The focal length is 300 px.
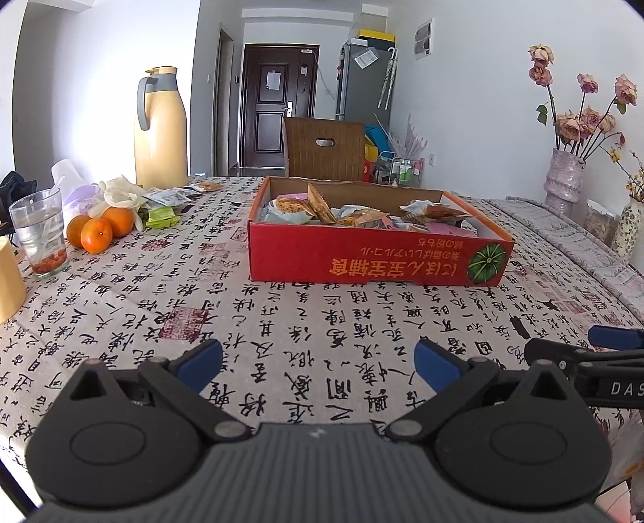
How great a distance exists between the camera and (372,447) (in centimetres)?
5.2

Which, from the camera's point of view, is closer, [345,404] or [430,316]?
[345,404]

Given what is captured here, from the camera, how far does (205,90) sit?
2.677 metres

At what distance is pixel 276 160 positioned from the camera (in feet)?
15.623

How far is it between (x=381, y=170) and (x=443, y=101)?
0.836 meters

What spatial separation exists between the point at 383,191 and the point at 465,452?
20.16 inches

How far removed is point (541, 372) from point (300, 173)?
4.301ft

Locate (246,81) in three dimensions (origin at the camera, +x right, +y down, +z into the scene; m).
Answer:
(-1.178, -3.019, 4.112)

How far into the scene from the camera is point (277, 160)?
4.757 m

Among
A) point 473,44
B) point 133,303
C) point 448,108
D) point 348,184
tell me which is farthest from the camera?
point 448,108

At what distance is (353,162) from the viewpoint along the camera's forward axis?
1.360 meters

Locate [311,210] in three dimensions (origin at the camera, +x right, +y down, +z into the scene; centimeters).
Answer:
(-1.0, -7.1, 36.7)

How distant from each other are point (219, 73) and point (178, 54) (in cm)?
118.7

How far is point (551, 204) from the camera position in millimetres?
742

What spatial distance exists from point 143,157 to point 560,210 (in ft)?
3.924

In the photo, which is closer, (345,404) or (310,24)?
(345,404)

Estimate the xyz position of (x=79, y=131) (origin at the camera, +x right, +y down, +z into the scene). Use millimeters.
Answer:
(-2602, -1482, 2223)

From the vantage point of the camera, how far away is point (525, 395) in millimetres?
62

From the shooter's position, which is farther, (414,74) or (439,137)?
(414,74)

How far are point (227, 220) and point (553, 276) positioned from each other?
584 mm

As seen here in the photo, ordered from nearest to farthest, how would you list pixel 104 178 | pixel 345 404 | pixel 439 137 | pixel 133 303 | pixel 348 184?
pixel 345 404 → pixel 133 303 → pixel 348 184 → pixel 439 137 → pixel 104 178

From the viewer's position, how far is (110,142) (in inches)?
93.01

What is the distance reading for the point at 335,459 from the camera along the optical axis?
0.049 m
